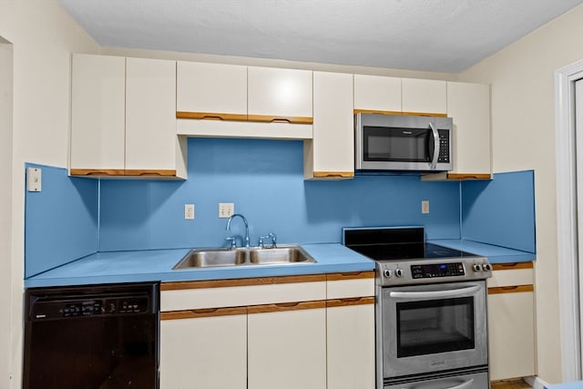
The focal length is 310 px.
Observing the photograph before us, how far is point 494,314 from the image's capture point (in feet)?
6.73

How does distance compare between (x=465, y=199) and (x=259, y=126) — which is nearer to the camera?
(x=259, y=126)

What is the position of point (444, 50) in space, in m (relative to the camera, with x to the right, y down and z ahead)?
(1.15, -1.08, 2.33)

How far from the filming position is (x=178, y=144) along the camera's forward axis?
2057 millimetres

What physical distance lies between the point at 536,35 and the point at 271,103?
182 cm

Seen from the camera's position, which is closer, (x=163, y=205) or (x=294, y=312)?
(x=294, y=312)

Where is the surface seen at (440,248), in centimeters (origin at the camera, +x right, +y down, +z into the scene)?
(115, 41, 238)

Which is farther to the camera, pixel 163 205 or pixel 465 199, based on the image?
pixel 465 199

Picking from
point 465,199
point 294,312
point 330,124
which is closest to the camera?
point 294,312

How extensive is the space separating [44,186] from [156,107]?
0.76 metres

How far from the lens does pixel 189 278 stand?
169 cm

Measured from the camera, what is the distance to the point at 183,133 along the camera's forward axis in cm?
200

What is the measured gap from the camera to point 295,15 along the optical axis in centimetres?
185

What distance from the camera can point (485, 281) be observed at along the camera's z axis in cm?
201

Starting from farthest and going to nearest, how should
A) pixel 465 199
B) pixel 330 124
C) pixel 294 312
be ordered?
pixel 465 199, pixel 330 124, pixel 294 312

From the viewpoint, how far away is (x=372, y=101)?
224cm

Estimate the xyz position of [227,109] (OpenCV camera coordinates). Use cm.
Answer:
(-42, -56, 204)

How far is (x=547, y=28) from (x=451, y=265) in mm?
1631

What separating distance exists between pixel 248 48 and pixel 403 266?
1.87 metres

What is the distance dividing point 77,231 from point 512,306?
2.87 metres

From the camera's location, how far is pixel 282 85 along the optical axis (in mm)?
2109

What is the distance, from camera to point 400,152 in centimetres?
222

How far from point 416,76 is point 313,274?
2002mm
